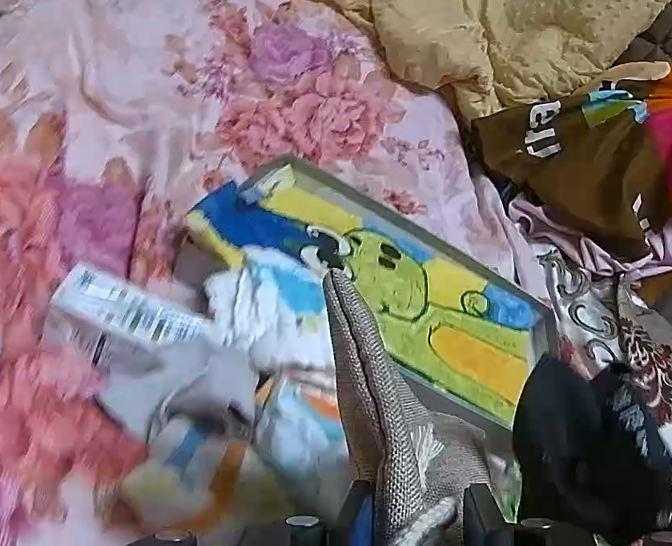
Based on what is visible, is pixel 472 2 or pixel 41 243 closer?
pixel 41 243

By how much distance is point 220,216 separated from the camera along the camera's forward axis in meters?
0.516

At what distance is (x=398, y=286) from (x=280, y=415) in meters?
0.325

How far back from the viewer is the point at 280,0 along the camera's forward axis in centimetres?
82.1

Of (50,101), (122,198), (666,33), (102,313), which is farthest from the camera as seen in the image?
(666,33)

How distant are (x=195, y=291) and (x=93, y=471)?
0.212 meters

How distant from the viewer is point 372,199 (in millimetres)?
672

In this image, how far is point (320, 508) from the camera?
287 mm

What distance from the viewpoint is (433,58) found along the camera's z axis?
0.847 m

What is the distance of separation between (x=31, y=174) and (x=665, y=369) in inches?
25.44

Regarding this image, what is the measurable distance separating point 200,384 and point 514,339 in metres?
0.420

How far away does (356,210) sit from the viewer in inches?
26.68

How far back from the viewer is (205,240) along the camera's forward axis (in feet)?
1.507

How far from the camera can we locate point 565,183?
79.3 centimetres

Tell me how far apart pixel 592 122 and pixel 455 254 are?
0.366 m

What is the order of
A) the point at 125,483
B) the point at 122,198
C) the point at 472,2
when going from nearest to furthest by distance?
the point at 125,483 < the point at 122,198 < the point at 472,2

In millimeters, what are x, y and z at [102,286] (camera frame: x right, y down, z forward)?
(-151, 5, 368)

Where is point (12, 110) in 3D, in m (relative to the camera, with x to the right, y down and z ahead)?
(-0.250, -0.131, 0.401)

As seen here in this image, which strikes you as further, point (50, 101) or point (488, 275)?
point (488, 275)

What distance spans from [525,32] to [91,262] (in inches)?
33.41

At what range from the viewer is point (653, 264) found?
2.511 ft

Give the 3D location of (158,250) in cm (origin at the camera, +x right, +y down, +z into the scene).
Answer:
(-14.1, -2.0, 46.4)

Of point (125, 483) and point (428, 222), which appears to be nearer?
point (125, 483)
